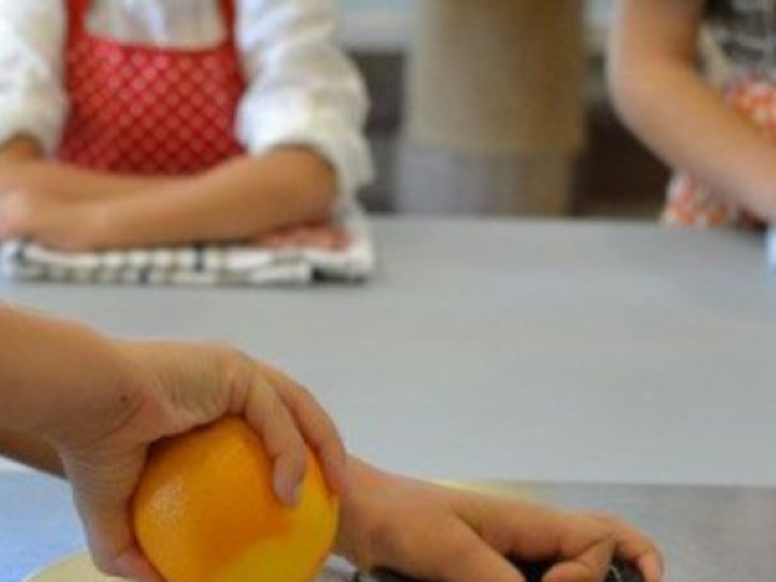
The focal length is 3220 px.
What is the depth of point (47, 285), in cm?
192.3
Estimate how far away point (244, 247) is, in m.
1.968
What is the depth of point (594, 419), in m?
1.664
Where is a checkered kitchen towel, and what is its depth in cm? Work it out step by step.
Pixel: (209, 258)
Opposite edges: (0, 270), (374, 252)
Size in the image = √((374 − 0)² + (270 − 252)²) = 374 px
Physical size ≈ 22.4 cm
Distance = focal length × physical size ÷ size in the image = 3220 × 22.4 ÷ 374 = 192.9 cm
